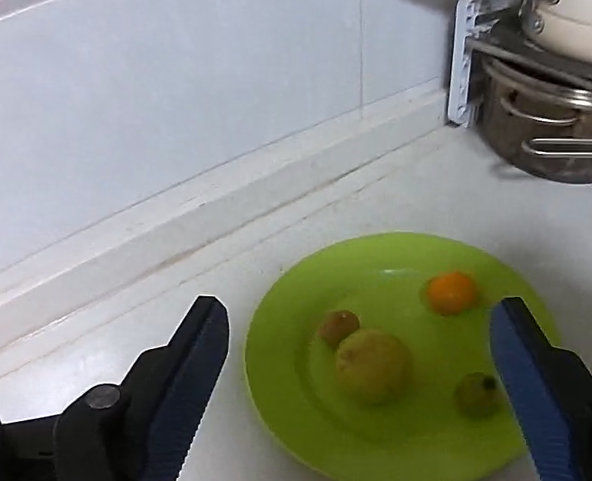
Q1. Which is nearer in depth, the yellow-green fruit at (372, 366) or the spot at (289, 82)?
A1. the yellow-green fruit at (372, 366)

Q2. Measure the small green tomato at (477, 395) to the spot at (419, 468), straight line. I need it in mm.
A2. about 58 mm

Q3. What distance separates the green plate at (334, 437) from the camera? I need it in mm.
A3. about 275 mm

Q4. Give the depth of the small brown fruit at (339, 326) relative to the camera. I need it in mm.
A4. about 321 mm

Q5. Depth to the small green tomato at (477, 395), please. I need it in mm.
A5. about 266 mm

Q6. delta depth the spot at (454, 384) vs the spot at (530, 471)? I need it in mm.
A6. about 53 mm

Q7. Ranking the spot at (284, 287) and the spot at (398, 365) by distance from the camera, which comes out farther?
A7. the spot at (284, 287)

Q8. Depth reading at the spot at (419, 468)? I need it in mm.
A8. about 251 mm

